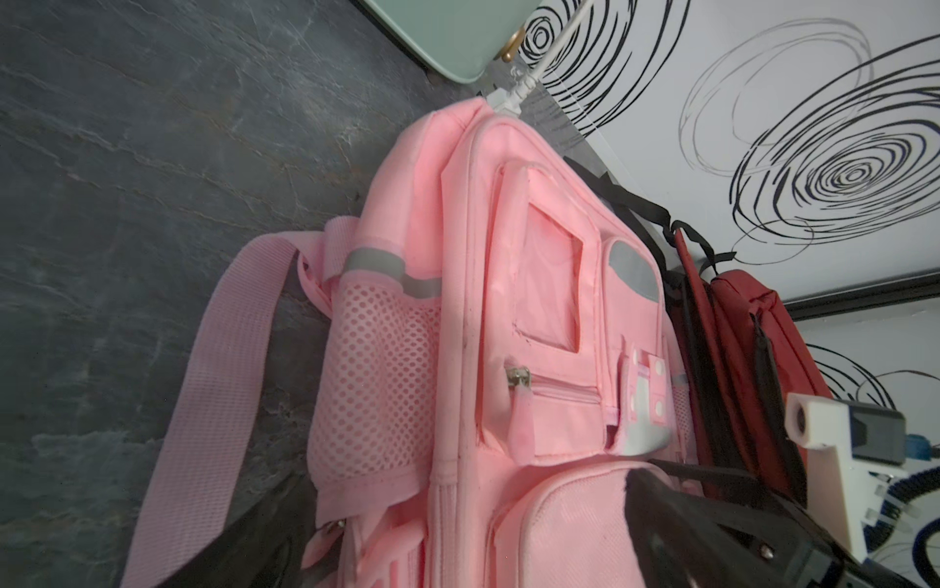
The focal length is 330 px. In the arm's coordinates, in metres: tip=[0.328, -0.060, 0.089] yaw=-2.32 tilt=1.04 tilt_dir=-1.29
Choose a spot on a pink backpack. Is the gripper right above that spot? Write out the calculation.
Pink backpack: pixel (504, 388)
Going straight down, the gripper lands at: (408, 472)
Gap right in the picture ≈ 0.042 m
Gap up in the picture ≈ 0.030 m
Picture right, in the arm's axes = (cos(yaw), sin(yaw)) = (cos(-2.32), sin(-2.32)) = (-0.681, -0.732)
Picture up, in the arm's axes = (-sin(yaw), cos(yaw)) = (0.732, -0.681)
Move = gap right × picture right + gap up × picture up = 0.042 × (-0.681, -0.732) + 0.030 × (0.732, -0.681) = (-0.007, -0.051) m
New position = tip + move = (0.328, -0.060) + (-0.007, -0.051) = (0.321, -0.111) m
Distance to move = √((-0.007)² + (-0.051)²) = 0.051 m
Lined up (within 0.02 m)? 0.051 ≥ 0.02, so no
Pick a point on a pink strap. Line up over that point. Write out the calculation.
Pink strap: pixel (181, 521)
Going straight down, the gripper lands at: (408, 472)
Gap right in the picture ≈ -0.059 m
Gap up in the picture ≈ -0.015 m
Picture right, in the arm's axes = (cos(yaw), sin(yaw)) = (cos(-2.32), sin(-2.32)) = (-0.681, -0.732)
Picture up, in the arm's axes = (-sin(yaw), cos(yaw)) = (0.732, -0.681)
Move = gap right × picture right + gap up × picture up = -0.059 × (-0.681, -0.732) + (-0.015) × (0.732, -0.681) = (0.029, 0.053) m
New position = tip + move = (0.328, -0.060) + (0.029, 0.053) = (0.357, -0.007) m
Distance to move = √(0.029² + 0.053²) = 0.060 m
Lined up already (within 0.02 m)? 0.060 ≥ 0.02, so no
